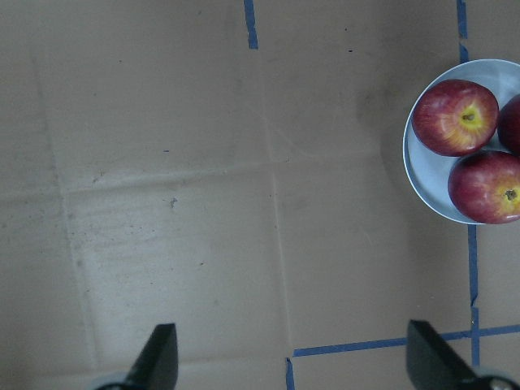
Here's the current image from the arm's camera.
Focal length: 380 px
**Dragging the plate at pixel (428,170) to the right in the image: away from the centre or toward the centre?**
away from the centre

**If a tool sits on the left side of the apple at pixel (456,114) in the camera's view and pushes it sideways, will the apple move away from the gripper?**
yes

